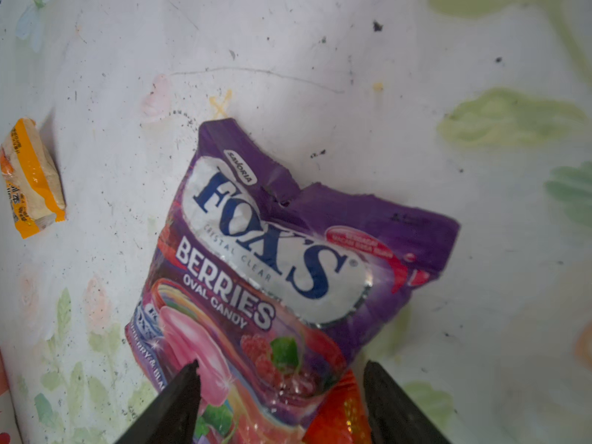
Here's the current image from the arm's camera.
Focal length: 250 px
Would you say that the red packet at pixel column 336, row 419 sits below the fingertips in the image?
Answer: Yes.
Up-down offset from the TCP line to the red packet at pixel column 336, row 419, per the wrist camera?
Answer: The vertical component of the red packet at pixel column 336, row 419's offset from the gripper axis, in the wrist image, is 0.031 m down.
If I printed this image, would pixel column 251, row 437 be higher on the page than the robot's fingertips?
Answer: No.
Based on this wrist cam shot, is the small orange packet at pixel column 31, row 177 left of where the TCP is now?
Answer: yes
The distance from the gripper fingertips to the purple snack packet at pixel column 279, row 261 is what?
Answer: Measured from the fingertips, the purple snack packet at pixel column 279, row 261 is 0.041 m away.
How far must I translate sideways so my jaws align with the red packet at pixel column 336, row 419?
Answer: The horizontal offset in the image from the tool tip to the red packet at pixel column 336, row 419 is 0.026 m right.
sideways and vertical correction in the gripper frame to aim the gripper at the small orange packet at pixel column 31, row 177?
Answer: The sideways and vertical offset from the gripper's axis to the small orange packet at pixel column 31, row 177 is 0.240 m left and 0.026 m up.
